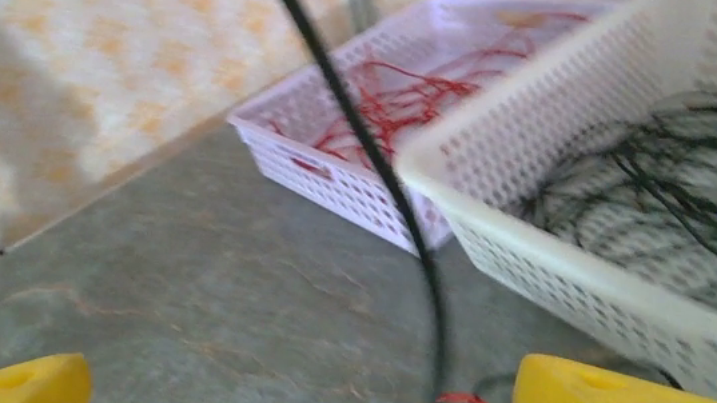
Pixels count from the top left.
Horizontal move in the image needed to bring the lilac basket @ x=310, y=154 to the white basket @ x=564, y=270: right.
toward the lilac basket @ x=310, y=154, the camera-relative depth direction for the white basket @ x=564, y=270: farther
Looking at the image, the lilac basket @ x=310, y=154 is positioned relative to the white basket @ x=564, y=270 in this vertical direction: up.
